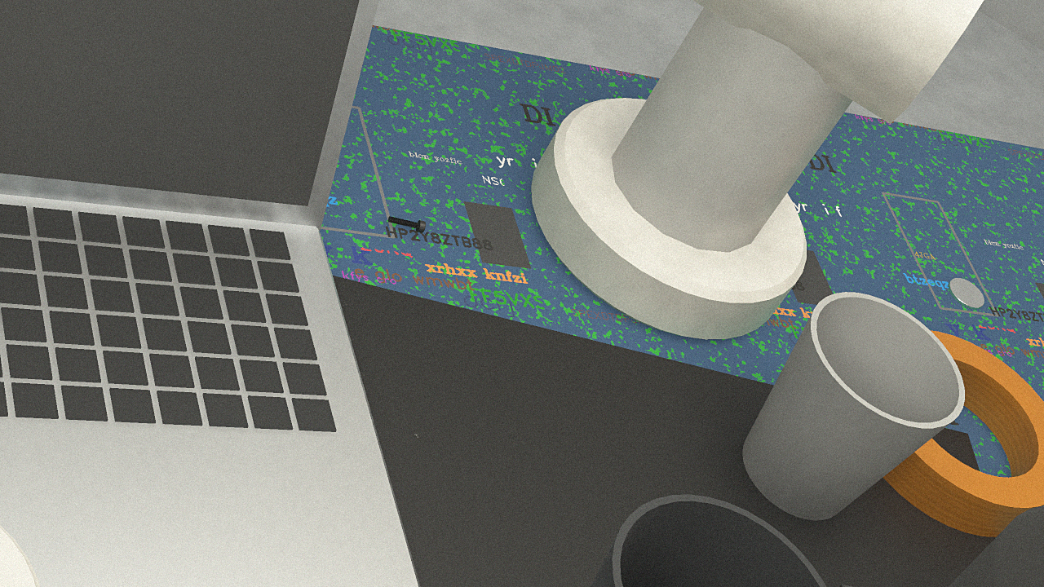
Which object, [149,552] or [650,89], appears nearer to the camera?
[149,552]

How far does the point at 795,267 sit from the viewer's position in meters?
0.951

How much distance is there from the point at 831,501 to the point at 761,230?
0.520ft

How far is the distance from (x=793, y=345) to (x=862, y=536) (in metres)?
0.119

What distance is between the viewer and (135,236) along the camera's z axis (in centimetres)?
80.3

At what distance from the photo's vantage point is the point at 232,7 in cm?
79.5

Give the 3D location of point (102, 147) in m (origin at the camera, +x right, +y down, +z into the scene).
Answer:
(-0.175, -0.061, 0.798)

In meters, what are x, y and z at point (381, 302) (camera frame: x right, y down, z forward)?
(-0.063, 0.004, 0.858)

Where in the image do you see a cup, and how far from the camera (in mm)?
(833,427), 831 mm

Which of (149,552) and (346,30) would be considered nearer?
(149,552)

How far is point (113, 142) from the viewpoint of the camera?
31.45 inches

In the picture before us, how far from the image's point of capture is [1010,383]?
0.979 m

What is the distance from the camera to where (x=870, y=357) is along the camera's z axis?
0.887 m

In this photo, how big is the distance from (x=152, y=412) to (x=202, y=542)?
6.1cm

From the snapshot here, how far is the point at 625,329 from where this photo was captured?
91.9cm

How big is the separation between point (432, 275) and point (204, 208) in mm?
116

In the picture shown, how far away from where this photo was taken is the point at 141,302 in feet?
2.556

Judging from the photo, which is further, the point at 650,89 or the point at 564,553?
the point at 650,89
